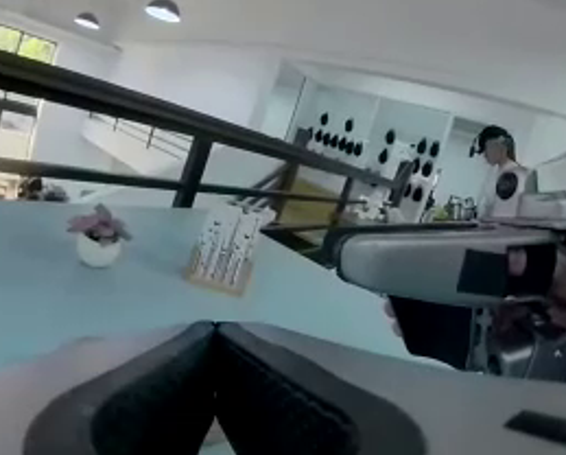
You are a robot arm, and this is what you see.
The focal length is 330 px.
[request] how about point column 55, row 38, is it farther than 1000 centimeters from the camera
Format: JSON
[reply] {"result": false}
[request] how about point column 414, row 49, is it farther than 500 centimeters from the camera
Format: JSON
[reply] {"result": false}
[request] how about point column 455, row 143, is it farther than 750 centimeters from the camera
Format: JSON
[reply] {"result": false}
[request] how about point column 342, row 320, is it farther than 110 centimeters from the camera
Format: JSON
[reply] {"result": false}
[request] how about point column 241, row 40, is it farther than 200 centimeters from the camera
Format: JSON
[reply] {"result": true}
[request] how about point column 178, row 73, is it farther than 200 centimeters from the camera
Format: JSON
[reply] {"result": true}
